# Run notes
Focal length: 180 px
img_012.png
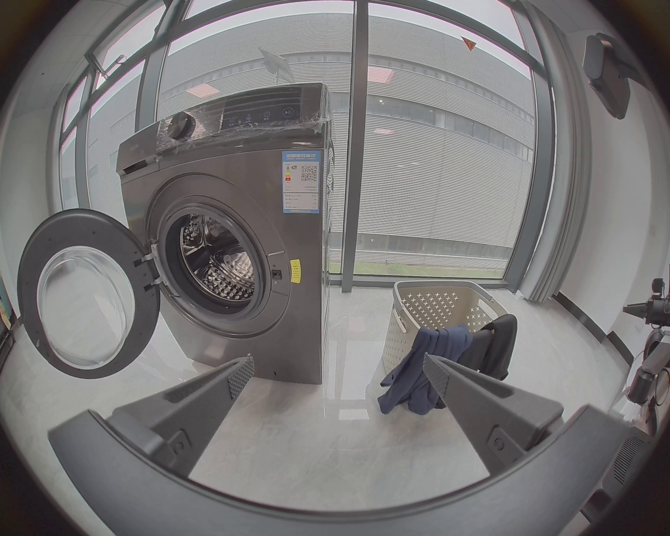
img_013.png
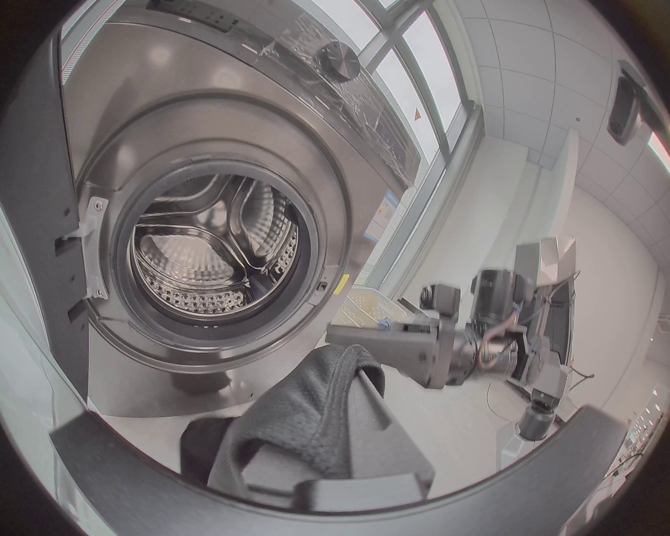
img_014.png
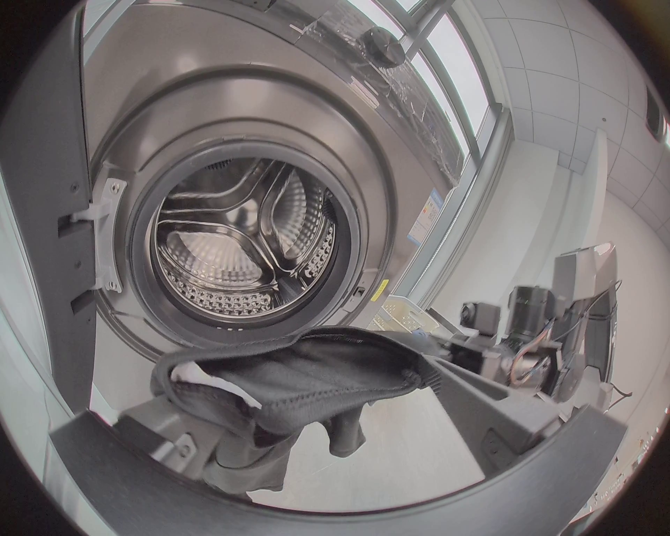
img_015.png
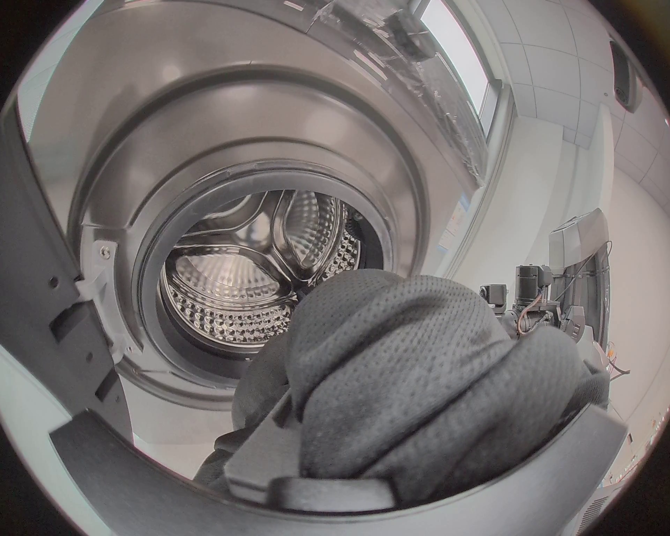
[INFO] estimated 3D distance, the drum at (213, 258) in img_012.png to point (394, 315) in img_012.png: 0.752 meters
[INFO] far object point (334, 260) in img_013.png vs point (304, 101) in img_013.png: point (334, 260) in img_013.png
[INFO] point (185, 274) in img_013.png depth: 0.437 meters
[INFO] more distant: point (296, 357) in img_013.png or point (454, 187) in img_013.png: point (454, 187) in img_013.png
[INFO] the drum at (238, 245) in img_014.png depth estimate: 0.468 meters
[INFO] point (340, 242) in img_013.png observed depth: 0.353 meters
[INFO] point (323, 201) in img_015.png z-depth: 0.489 meters
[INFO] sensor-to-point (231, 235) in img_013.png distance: 0.475 meters
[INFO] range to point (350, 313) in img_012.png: 0.980 meters
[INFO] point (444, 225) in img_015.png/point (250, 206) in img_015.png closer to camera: point (444, 225) in img_015.png
